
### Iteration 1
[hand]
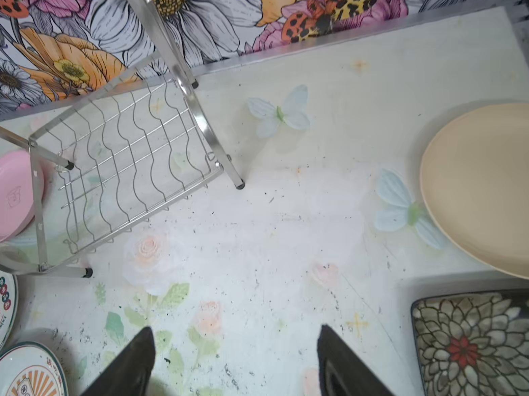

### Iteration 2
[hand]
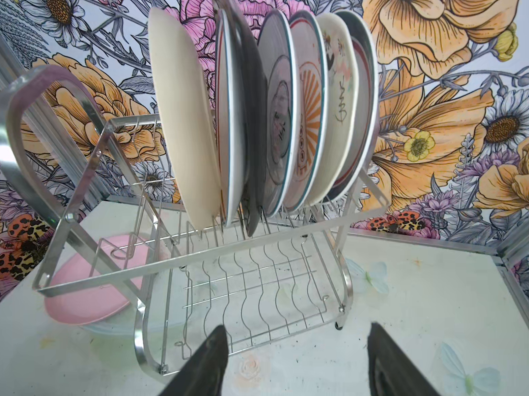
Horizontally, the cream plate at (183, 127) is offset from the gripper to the left.

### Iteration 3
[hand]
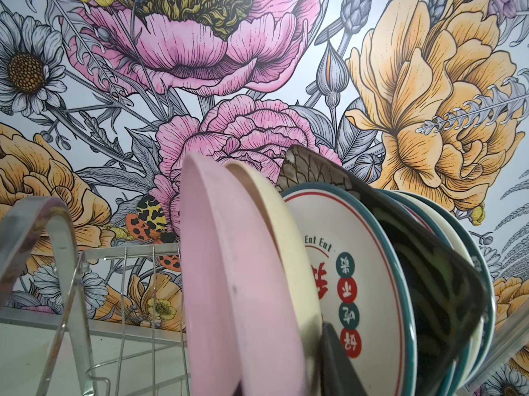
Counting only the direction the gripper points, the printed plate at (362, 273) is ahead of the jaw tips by 2.3in.
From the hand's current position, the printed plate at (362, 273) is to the right.
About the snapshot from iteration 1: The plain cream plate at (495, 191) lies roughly 14.5in from the fingertips.
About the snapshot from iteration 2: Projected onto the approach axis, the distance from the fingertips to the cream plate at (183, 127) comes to 5.0in.
